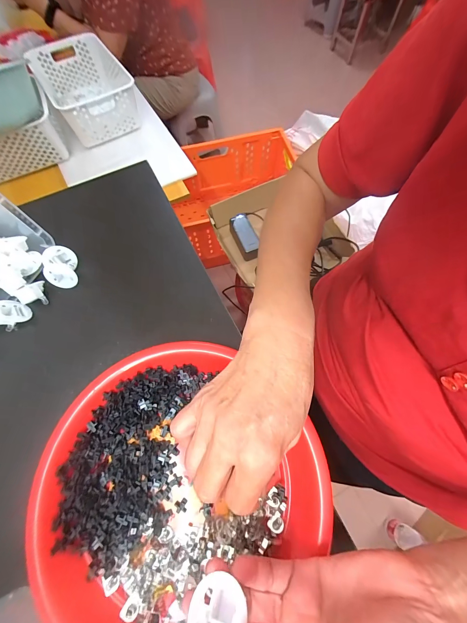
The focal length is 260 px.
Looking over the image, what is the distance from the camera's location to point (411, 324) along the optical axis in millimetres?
228

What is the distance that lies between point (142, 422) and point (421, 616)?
0.21m

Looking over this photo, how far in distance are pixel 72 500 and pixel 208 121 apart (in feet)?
5.64

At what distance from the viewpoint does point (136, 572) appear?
0.669 feet

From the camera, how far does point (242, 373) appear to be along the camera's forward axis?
17.9cm

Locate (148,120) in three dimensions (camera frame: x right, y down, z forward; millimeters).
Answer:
(-235, -527, 716)

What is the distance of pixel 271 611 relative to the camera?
0.16 metres

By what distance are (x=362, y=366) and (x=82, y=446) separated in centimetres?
28.1

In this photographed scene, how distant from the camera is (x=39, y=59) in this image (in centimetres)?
73.2

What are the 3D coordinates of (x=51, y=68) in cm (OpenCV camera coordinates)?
(-53.2, -71.1, 75.9)

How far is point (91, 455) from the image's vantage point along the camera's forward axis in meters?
0.23

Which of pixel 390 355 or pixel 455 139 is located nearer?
pixel 455 139

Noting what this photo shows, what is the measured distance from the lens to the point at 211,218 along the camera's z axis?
0.76 metres

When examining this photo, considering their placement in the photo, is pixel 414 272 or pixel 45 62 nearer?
pixel 414 272

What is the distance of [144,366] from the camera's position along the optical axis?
9.74 inches

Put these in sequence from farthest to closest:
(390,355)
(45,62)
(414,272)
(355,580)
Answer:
(45,62) → (390,355) → (414,272) → (355,580)

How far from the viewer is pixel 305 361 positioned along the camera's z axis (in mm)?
181

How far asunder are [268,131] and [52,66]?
29.87 inches

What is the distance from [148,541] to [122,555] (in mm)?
23

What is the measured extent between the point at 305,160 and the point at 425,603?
34.2 cm

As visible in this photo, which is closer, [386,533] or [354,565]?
[354,565]

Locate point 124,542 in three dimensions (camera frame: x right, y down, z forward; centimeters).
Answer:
(-8.7, 18.5, 20.9)

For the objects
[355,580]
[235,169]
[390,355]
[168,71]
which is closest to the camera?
[355,580]
